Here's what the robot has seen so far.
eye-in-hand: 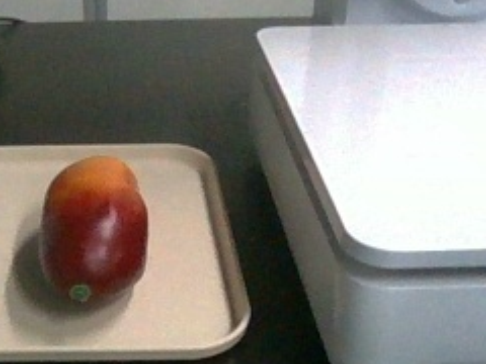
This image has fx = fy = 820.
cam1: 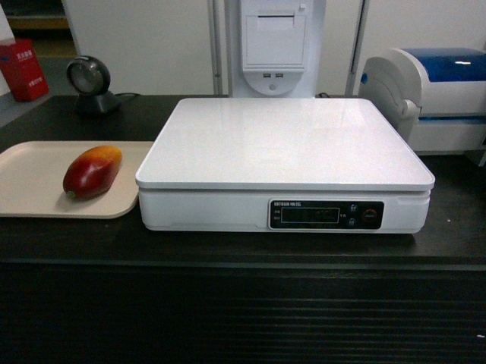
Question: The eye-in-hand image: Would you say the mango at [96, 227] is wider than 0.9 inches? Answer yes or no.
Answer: yes

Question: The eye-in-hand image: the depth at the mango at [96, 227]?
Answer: 16.8 inches

